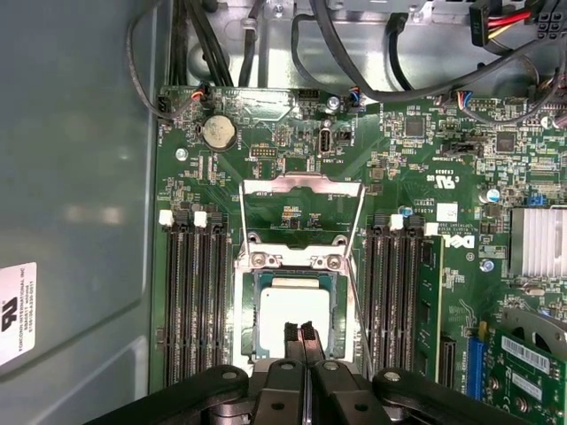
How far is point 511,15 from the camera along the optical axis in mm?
177

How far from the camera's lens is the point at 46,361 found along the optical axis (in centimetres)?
12.8

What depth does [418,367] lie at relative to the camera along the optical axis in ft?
0.702

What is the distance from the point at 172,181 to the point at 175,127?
0.113ft

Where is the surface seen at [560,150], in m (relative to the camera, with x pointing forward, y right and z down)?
(0.221, 0.177, -0.043)

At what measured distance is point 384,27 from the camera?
0.772 ft

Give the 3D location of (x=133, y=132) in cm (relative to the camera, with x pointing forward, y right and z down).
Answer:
(19.5, -8.3, -4.8)

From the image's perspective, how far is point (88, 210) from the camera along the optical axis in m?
0.152

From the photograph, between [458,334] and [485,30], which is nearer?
[485,30]

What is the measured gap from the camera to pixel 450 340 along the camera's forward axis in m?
0.217

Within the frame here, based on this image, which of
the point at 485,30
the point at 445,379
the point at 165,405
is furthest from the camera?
the point at 445,379

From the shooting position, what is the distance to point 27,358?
11.8cm

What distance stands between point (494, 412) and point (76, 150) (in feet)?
0.542

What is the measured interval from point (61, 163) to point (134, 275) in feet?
0.290

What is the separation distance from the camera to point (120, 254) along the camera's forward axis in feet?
0.608

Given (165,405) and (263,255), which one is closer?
(165,405)

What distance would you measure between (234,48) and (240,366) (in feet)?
0.692

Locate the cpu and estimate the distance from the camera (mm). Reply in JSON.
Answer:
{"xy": [288, 305], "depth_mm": 214}
